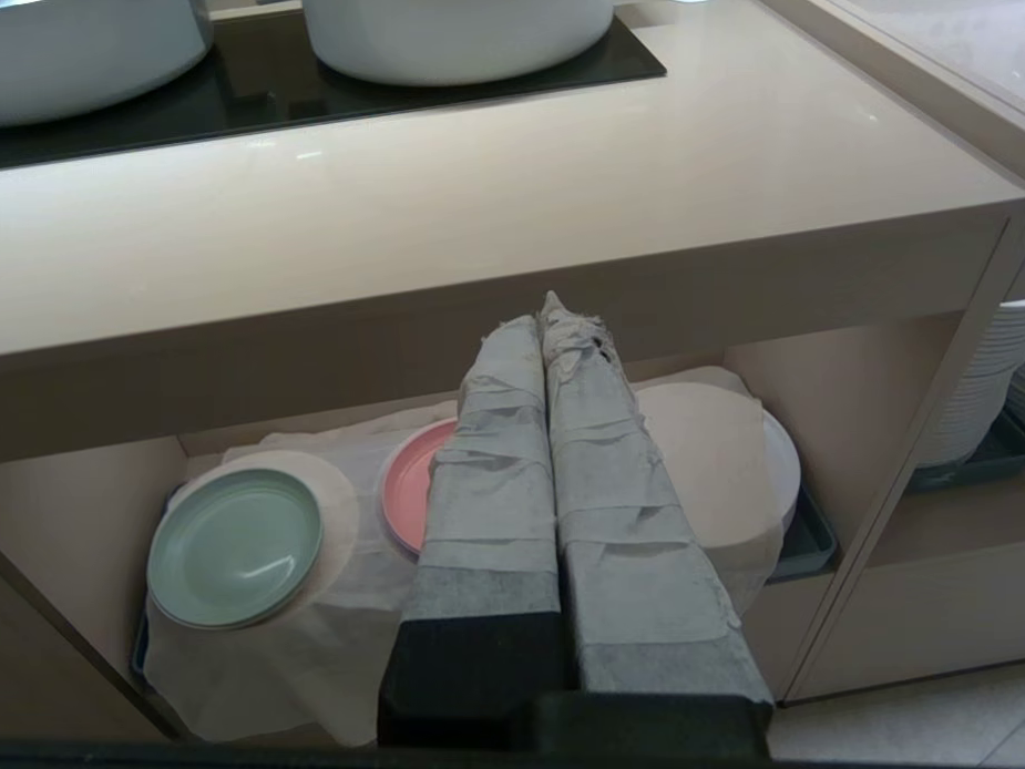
If the camera pans right, will the mint green plate at x=236, y=545 drift toward the middle of the frame? Answer: no
Cropping away the half of the image without the mint green plate at x=236, y=545, which half would be kept, left or right? Answer: left
